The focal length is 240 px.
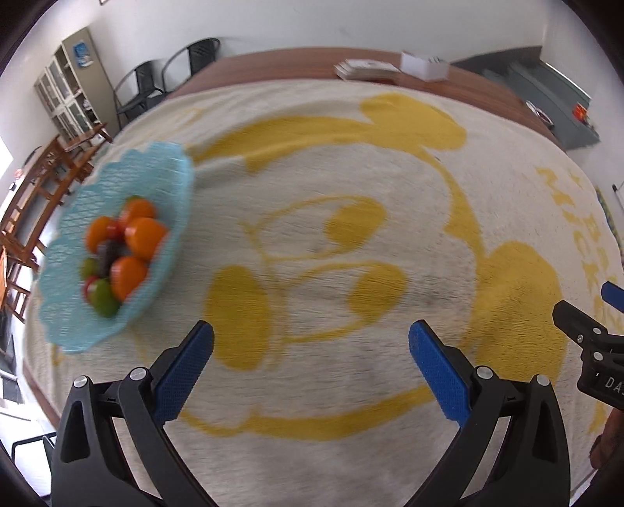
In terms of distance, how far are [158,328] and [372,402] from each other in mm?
163

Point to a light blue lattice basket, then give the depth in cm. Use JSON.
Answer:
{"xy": [156, 167], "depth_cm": 20.3}

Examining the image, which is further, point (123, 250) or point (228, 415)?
point (123, 250)

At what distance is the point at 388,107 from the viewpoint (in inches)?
11.17

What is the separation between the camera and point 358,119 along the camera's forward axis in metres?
0.267

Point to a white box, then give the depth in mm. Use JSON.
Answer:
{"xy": [425, 66], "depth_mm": 333}

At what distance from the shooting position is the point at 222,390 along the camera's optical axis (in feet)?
0.437

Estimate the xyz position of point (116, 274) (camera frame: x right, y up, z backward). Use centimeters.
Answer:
(-15.0, -1.5, -14.1)

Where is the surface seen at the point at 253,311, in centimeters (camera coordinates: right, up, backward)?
(-3.8, -3.8, -15.9)

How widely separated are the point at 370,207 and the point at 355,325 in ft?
0.328

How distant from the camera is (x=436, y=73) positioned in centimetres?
35.5

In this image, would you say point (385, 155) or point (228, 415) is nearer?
point (228, 415)

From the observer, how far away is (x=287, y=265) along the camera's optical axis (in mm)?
173

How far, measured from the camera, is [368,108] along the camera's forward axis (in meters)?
0.281

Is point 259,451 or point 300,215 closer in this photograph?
point 259,451

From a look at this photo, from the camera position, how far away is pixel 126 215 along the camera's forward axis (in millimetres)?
171

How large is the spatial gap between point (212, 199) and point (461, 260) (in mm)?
229

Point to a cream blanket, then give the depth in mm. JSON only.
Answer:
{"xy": [351, 175], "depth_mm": 216}

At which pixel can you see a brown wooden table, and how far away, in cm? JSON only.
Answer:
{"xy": [296, 64], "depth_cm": 42.5}

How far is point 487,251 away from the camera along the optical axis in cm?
16.7

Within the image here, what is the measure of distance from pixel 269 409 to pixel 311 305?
0.075 metres

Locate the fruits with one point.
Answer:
[120, 253]
